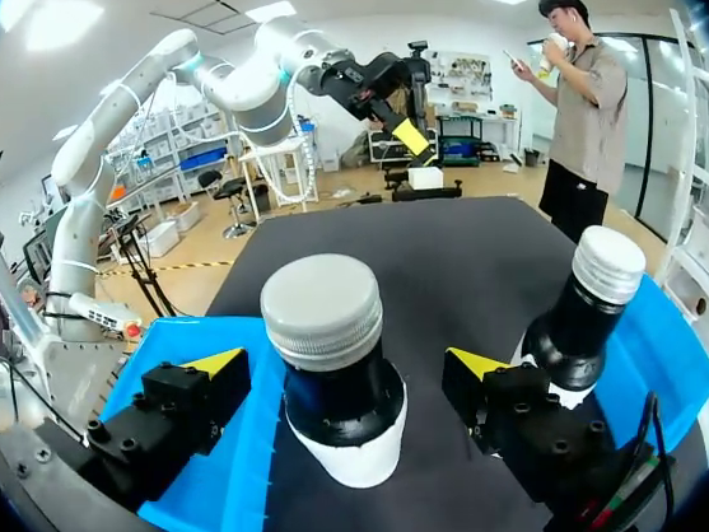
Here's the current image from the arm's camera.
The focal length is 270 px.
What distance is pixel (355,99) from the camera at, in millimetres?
286 millimetres

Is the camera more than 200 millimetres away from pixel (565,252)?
yes

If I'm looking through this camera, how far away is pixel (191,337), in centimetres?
26.3 centimetres

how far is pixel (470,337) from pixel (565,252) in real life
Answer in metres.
0.302 metres

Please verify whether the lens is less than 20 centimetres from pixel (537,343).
yes

